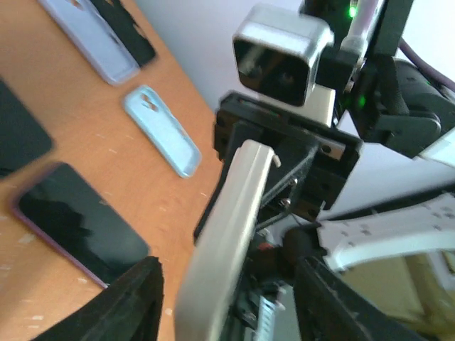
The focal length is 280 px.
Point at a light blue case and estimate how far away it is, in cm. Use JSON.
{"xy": [144, 106], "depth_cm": 43.7}
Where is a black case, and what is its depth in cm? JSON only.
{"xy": [111, 10], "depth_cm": 44.9}
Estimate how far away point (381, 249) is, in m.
0.40
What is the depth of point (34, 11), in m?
0.33
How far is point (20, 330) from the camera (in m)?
0.21
